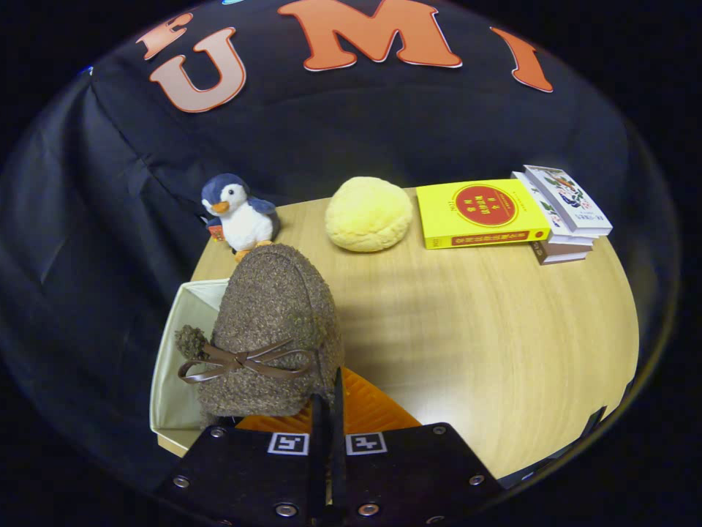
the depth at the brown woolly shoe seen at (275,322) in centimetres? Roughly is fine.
12 cm
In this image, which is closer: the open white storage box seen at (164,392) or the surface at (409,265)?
the open white storage box seen at (164,392)
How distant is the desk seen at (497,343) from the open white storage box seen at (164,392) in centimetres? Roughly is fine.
51 cm
